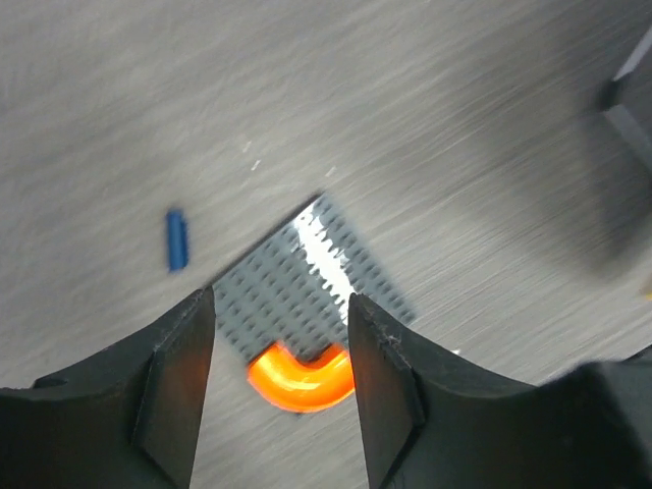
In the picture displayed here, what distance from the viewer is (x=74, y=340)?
302 millimetres

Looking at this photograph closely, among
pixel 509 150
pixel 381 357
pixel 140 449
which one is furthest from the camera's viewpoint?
pixel 509 150

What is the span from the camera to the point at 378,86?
0.33 metres

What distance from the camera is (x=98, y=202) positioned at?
11.46 inches

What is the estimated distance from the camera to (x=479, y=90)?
353 millimetres

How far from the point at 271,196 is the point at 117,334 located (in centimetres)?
15.2

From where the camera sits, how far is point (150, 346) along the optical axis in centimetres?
9.1

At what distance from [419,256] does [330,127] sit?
0.12 m

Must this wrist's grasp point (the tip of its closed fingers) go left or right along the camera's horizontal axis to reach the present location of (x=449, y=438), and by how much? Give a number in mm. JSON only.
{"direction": "right", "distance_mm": 32}

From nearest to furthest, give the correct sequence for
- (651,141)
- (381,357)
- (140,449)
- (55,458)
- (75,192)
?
1. (55,458)
2. (140,449)
3. (381,357)
4. (75,192)
5. (651,141)

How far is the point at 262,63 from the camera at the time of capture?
0.31 meters

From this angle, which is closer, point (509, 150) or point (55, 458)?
point (55, 458)

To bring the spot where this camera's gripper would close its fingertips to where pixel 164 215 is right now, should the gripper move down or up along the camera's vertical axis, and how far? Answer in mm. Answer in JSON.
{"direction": "up", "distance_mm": 40}

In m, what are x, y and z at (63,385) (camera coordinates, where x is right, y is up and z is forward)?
(-0.041, -0.022, 0.065)

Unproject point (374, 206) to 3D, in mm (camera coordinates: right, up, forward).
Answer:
(36, 30, 346)

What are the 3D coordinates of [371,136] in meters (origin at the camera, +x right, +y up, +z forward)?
(0.033, 0.082, 0.336)

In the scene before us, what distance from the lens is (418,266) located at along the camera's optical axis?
1.194 feet

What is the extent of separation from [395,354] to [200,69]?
0.27 metres

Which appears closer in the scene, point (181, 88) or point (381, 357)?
point (381, 357)

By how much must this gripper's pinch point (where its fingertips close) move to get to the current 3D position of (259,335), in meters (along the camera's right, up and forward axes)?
(-0.035, -0.050, 0.179)

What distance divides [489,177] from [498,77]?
77 millimetres

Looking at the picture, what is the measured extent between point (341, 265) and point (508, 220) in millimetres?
150

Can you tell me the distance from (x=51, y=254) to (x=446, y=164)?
11.82 inches

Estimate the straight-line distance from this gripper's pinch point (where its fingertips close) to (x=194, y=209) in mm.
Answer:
185

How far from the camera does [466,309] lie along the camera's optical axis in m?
0.38

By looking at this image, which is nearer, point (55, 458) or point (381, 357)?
point (55, 458)

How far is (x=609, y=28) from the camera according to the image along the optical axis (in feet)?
1.23
